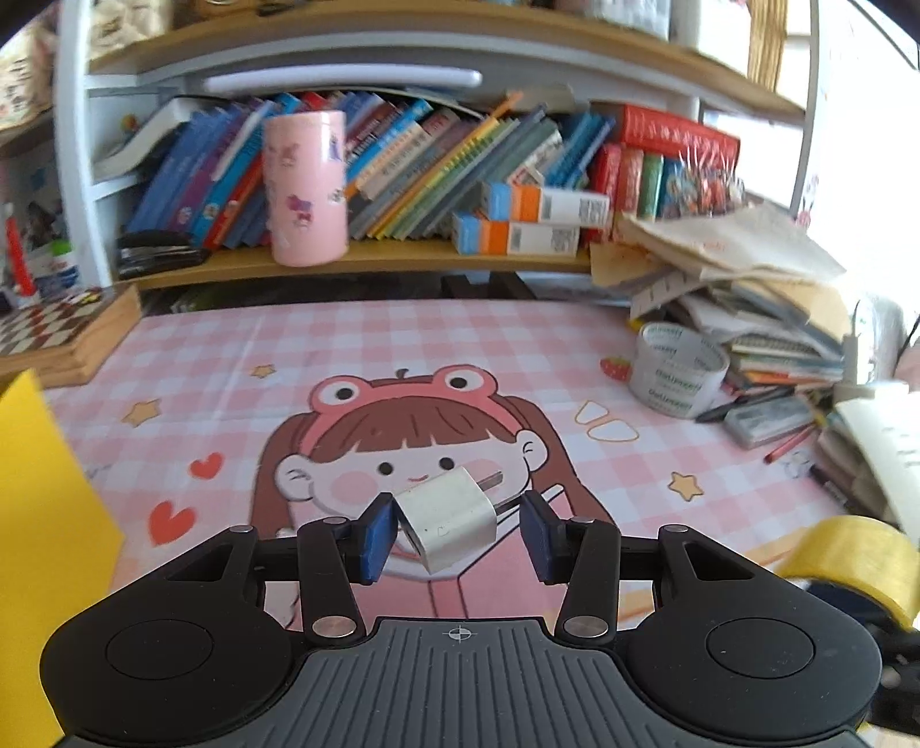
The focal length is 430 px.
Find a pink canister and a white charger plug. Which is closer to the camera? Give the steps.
Pink canister: pixel (306, 187), depth ~ 36.3 cm
White charger plug: pixel (449, 515), depth ~ 12.8 cm
Compare the depths: 12.8 < 36.3
Answer: white charger plug
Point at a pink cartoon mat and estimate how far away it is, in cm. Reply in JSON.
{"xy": [402, 345], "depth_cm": 36.5}
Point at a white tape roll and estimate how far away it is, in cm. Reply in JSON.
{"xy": [675, 367], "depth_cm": 29.0}
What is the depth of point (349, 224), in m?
0.466
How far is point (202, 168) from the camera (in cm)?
39.2
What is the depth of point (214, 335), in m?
0.366
